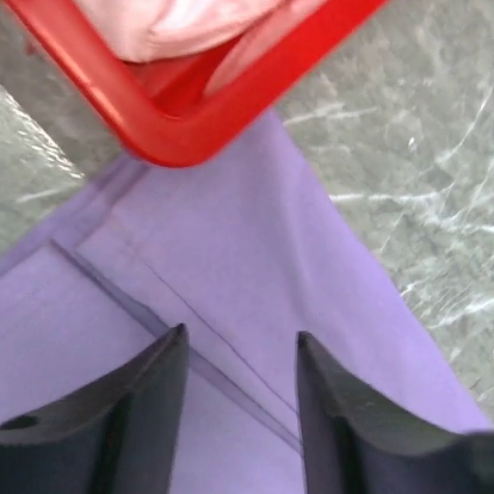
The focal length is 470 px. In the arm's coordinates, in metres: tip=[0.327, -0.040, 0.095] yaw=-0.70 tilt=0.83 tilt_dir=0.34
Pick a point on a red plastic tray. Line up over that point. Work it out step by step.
Red plastic tray: pixel (154, 105)
Spot straight below the gripper: (161, 291)
Offset right in the picture ~ -0.024 m
Offset up in the picture ~ 0.070 m
Picture right, in the arm's axes = (cos(yaw), sin(yaw)) = (cos(-0.70), sin(-0.70)) = (0.765, -0.644)
Picture up, in the arm's axes = (-sin(yaw), cos(yaw)) = (0.644, 0.765)
Move = offset right * picture right + offset up * picture up = -0.024 * (0.765, -0.644) + 0.070 * (0.644, 0.765) = (0.027, 0.069) m
Goal = tip + move = (0.327, -0.040) + (0.027, 0.069) = (0.354, 0.029) m
Length of the move = sqrt(0.027**2 + 0.069**2) = 0.074 m
Lined up already (within 0.02 m)? 0.074 >= 0.02, so no
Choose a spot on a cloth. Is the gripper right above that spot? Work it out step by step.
Cloth: pixel (233, 246)
Spot straight below the gripper: (161, 291)
Offset right in the picture ~ 0.037 m
Offset up in the picture ~ 0.020 m
Picture right, in the arm's axes = (cos(yaw), sin(yaw)) = (cos(-0.70), sin(-0.70)) = (0.765, -0.644)
Picture up, in the arm's axes = (-sin(yaw), cos(yaw)) = (0.644, 0.765)
Move = offset right * picture right + offset up * picture up = 0.037 * (0.765, -0.644) + 0.020 * (0.644, 0.765) = (0.041, -0.009) m
Goal = tip + move = (0.327, -0.040) + (0.041, -0.009) = (0.368, -0.049) m
Length of the move = sqrt(0.041**2 + (-0.009)**2) = 0.042 m
Lined up (within 0.02 m)? 0.042 >= 0.02, so no
